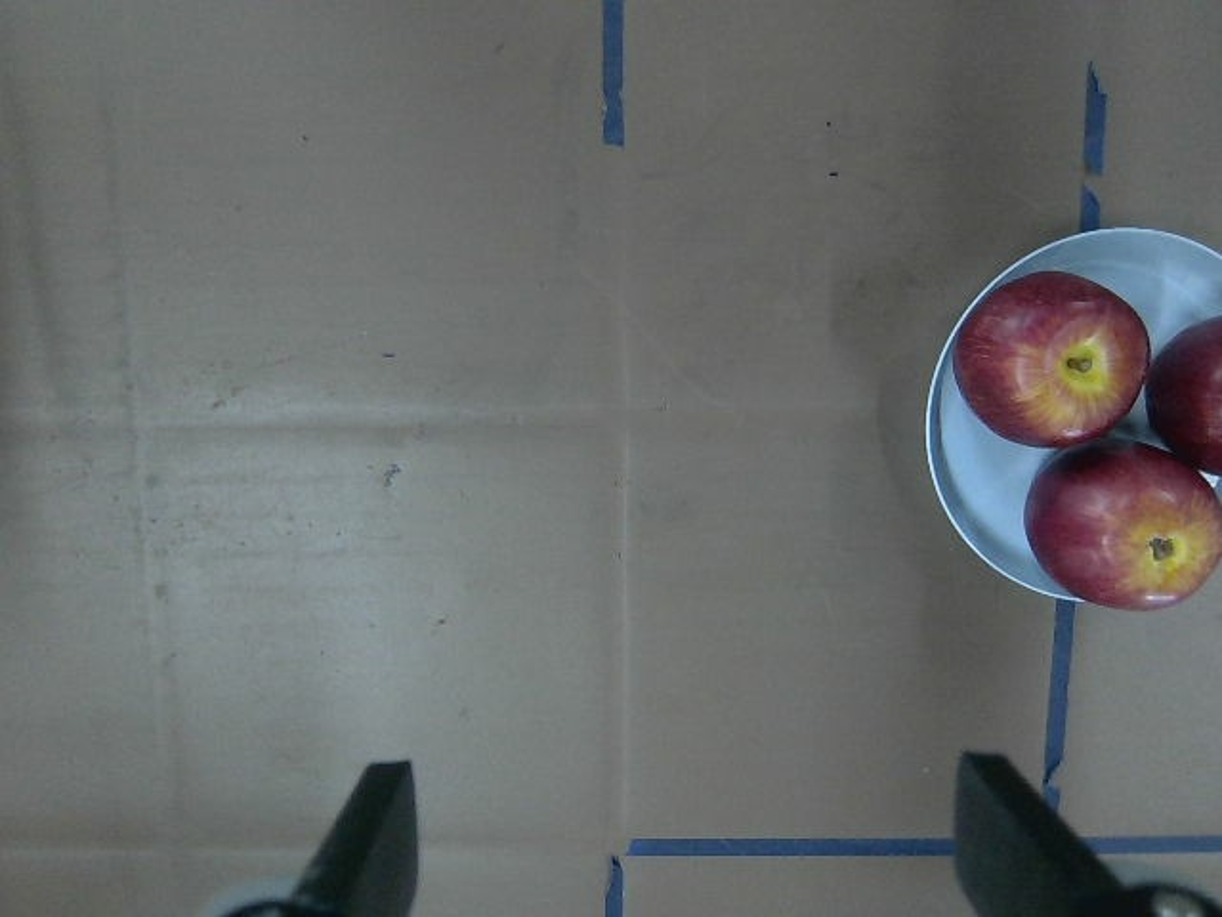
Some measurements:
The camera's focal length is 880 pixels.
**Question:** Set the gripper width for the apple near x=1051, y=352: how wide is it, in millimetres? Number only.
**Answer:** 79

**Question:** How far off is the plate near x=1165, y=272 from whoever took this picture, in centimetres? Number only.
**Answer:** 43.3

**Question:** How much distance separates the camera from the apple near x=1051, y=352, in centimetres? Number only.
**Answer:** 37.7

